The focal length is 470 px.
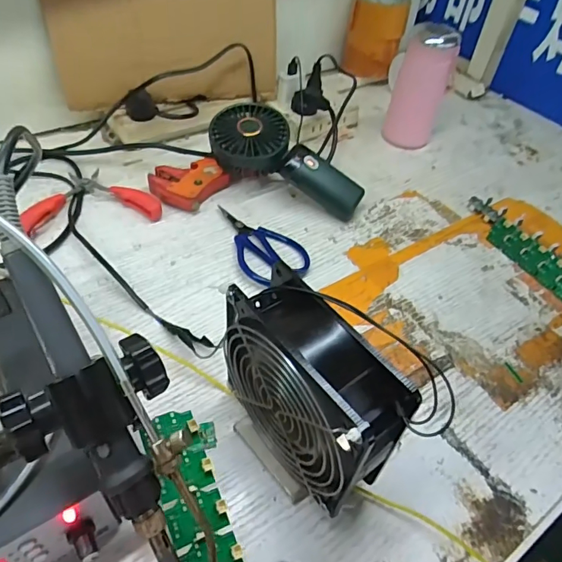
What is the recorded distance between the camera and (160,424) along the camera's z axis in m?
0.259

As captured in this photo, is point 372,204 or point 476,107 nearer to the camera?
point 372,204

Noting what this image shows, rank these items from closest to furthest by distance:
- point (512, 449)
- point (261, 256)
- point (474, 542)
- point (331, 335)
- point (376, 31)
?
point (331, 335) → point (474, 542) → point (512, 449) → point (261, 256) → point (376, 31)

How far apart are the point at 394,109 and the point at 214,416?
0.451 metres

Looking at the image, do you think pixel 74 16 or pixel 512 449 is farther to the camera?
pixel 74 16

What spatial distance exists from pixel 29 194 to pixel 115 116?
142 mm

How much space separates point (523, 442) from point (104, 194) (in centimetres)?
45.8

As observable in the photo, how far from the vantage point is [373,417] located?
257 millimetres

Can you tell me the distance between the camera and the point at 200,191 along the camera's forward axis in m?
0.501

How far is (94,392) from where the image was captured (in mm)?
190

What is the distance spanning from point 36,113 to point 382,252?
1.431 feet

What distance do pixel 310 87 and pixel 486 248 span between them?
1.065ft

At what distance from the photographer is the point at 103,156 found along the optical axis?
556 mm

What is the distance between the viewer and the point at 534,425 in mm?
366

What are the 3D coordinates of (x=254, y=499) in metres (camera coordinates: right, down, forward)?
(-0.018, 0.147, 0.313)

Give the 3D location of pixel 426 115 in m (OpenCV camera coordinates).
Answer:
(0.188, -0.214, 0.601)

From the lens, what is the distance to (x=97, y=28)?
518mm

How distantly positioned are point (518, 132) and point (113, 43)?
1.812ft

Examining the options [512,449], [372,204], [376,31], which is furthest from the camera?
[376,31]

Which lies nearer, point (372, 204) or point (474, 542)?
point (474, 542)

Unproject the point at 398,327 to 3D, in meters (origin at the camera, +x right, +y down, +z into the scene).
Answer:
(0.106, 0.042, 0.421)

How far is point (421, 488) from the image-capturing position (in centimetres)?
32.6

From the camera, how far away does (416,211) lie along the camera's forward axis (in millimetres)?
535
